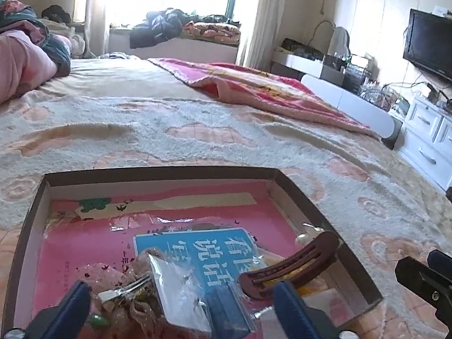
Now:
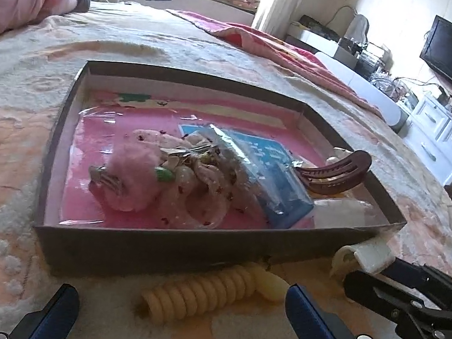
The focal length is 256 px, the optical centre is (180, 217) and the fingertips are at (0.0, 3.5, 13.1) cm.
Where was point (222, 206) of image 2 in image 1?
out of view
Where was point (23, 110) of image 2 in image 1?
out of view
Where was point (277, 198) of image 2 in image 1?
[210, 329]
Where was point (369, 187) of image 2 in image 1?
[344, 262]
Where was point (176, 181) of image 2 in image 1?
[111, 327]
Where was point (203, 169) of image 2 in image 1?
[136, 312]
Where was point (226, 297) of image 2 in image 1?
out of view
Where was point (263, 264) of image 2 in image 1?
out of view
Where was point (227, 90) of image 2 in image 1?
[189, 177]
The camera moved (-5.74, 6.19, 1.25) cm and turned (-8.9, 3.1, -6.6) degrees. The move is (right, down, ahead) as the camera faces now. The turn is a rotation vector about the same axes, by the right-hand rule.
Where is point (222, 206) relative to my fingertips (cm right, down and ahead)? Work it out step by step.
Same point in image 1: out of view, so can't triangulate
Estimated depth ≈ 14.7 cm
Right of the camera = (x − centre x) × depth / focal length = (222 − 180) × 14.7 / 256 = 2.4 cm
Down from the camera = (y − centre y) × depth / focal length = (206 − 217) × 14.7 / 256 = -0.6 cm
Offset = (right, down, depth) − fingertips = (2.4, -0.6, 14.7) − (0.0, 3.5, 13.1) = (2.4, -4.1, 1.6) cm
Between the fingers? no
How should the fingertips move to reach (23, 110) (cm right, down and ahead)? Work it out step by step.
Same point in image 1: out of view, so can't triangulate
Estimated depth ≈ 20.9 cm
Right of the camera ≈ -16.1 cm
Down from the camera ≈ -11.0 cm
Offset = (right, down, depth) − fingertips = (-16.1, -11.0, 20.9) − (0.0, 3.5, 13.1) = (-16.1, -14.5, 7.8) cm
Between the fingers? no
